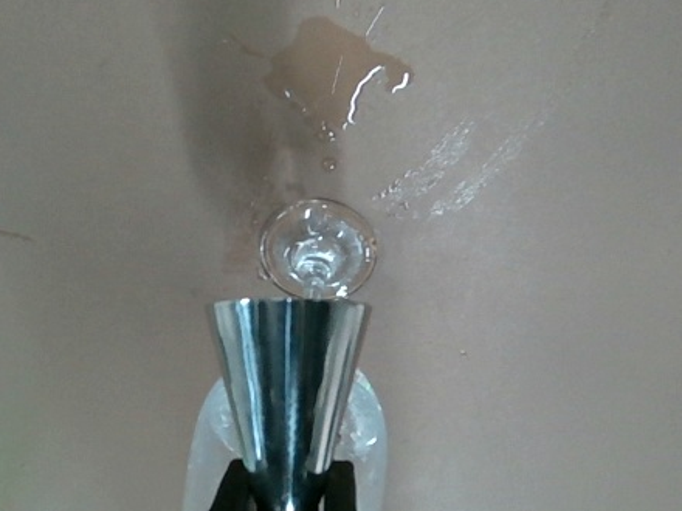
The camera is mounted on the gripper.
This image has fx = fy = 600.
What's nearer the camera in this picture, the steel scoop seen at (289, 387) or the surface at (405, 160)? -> The steel scoop seen at (289, 387).
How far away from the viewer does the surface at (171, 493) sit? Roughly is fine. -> 50 cm.
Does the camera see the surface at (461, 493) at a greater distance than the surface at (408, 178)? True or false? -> True.
